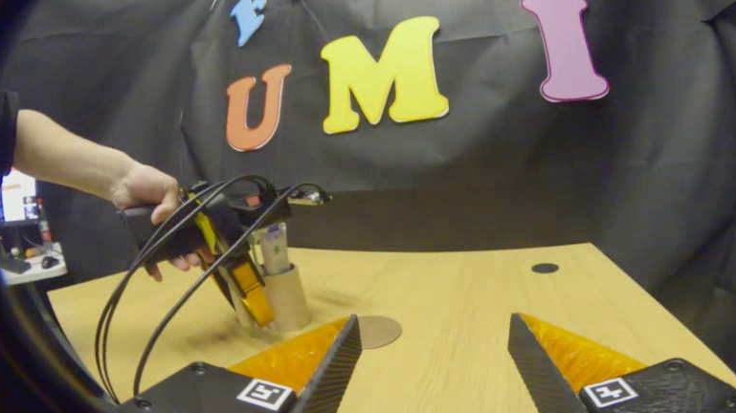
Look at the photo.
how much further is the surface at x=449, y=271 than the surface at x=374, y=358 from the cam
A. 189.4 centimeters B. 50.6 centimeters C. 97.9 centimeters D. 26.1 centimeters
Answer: D.
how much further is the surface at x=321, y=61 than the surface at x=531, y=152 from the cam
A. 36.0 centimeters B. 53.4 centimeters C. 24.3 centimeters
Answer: C.
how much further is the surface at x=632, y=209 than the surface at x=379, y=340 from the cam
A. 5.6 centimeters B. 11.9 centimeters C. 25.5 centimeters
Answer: B.
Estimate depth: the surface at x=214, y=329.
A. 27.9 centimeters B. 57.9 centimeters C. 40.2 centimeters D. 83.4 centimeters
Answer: C.
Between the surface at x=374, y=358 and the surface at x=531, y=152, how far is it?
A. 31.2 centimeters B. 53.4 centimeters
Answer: B.
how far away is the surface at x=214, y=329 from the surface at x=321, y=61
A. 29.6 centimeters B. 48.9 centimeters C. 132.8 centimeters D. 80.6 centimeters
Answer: D.
